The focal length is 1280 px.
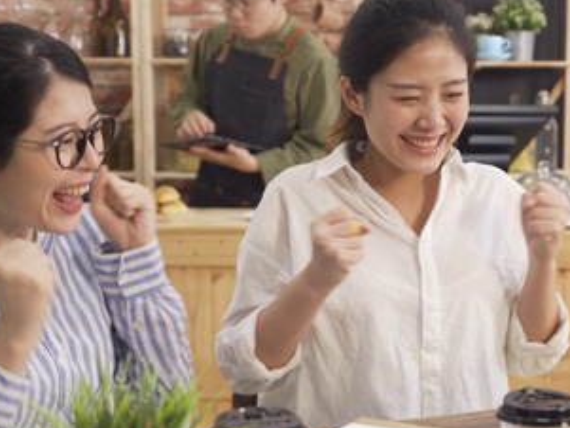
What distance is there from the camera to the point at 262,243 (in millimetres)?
2199

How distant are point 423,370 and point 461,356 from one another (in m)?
0.07

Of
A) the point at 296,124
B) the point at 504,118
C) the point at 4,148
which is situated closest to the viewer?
the point at 4,148

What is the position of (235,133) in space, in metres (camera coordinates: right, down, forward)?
(-0.18, -0.30, 4.81)

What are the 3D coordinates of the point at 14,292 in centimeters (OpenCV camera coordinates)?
(-33, 10, 159)

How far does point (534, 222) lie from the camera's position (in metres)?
1.95

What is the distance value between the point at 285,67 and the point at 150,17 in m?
0.70

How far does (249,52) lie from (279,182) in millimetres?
2556

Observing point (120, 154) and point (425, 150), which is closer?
point (425, 150)

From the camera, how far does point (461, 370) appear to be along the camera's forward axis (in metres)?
2.17

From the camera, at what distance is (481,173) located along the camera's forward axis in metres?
2.30

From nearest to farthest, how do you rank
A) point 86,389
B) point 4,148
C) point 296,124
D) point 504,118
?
point 86,389 → point 4,148 → point 504,118 → point 296,124

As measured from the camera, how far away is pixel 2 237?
6.65ft

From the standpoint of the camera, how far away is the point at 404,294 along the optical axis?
2.17m

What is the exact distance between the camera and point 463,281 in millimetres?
2182

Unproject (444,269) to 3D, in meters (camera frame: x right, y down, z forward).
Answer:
(0.27, 0.10, 2.19)

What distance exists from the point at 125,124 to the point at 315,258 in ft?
11.6

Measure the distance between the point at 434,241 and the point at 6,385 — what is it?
2.67 feet

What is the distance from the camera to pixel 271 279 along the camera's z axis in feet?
7.14

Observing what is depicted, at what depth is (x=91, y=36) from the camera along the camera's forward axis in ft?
17.4

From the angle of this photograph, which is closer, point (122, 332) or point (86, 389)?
point (86, 389)

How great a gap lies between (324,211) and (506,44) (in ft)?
9.47

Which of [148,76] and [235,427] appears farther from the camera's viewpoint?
[148,76]
